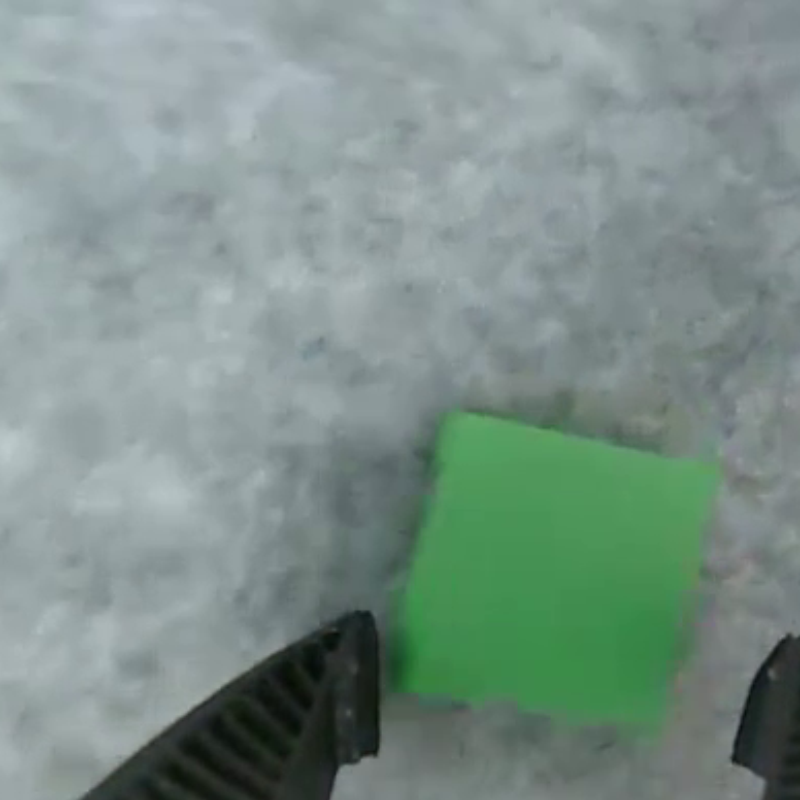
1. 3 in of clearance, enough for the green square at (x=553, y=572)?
Yes.
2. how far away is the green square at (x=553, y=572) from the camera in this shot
Approx. 12 cm.
